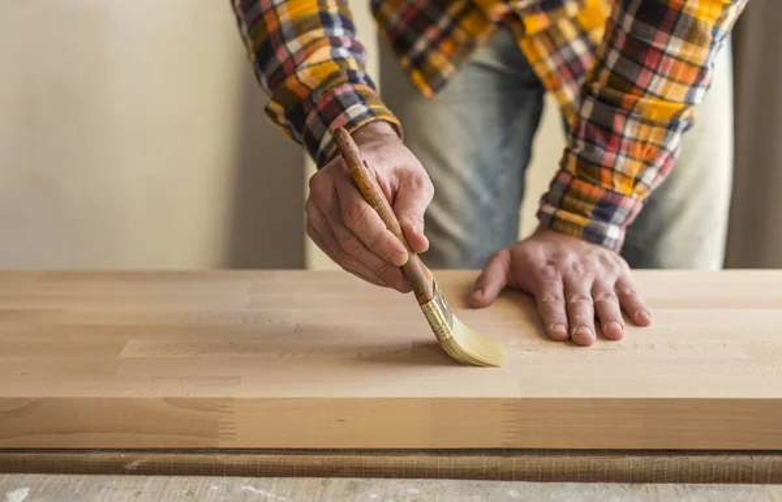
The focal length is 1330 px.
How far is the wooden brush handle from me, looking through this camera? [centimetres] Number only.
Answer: 111.7
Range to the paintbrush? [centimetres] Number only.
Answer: 111.5
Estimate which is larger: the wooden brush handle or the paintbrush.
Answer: paintbrush
